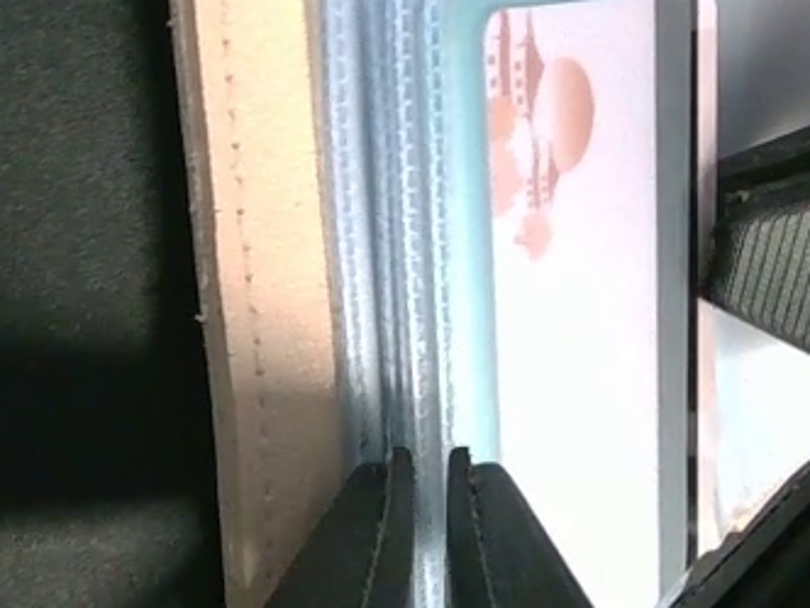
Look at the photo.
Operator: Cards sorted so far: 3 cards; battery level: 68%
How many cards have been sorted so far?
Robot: So far, 3 cards have been sorted.
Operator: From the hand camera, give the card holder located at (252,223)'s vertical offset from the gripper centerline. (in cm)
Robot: Target offset 3.1 centimeters up.
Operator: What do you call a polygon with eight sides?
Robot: A polygon with eight sides is called an octagon.
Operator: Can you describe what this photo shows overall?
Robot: A close-up shows a tan, stitched strip beside several layers of clear plastic sleeves, one holding a pale card with a reddish printed design and a dark stripe. Two dark gripper fingertips reach in from the bottom edge. The surface on the left is dark and textured.
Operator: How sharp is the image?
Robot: Somewhat soft and blurry
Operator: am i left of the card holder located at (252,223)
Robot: No.
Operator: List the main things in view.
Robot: Tan stitched strip, clear plastic sleeves, pale card, dark gripper tips, dark surface
